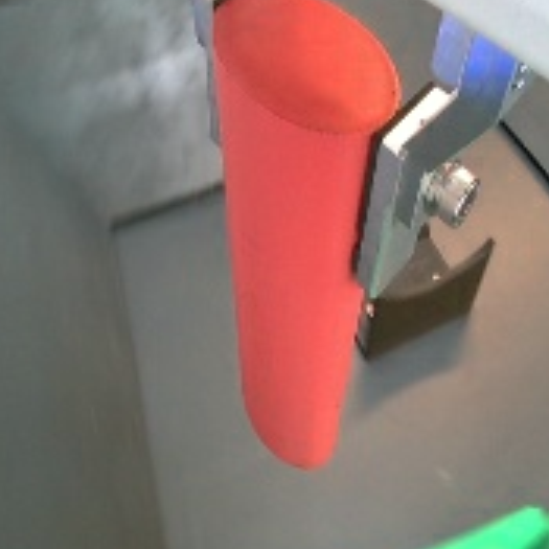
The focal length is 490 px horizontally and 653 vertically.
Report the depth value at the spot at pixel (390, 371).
Measured from the camera, the spot at pixel (390, 371) is 0.458 m away.
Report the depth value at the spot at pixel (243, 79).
Measured from the camera, the spot at pixel (243, 79) is 0.122 m away.
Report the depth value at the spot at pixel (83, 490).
Measured from the camera, the spot at pixel (83, 490) is 0.347 m away.
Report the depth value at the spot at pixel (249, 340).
Measured from the camera, the spot at pixel (249, 340) is 0.184 m away.
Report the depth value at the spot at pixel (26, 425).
Measured from the camera, the spot at pixel (26, 425) is 0.341 m away.
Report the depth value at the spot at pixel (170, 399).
Measured from the camera, the spot at pixel (170, 399) is 0.448 m away.
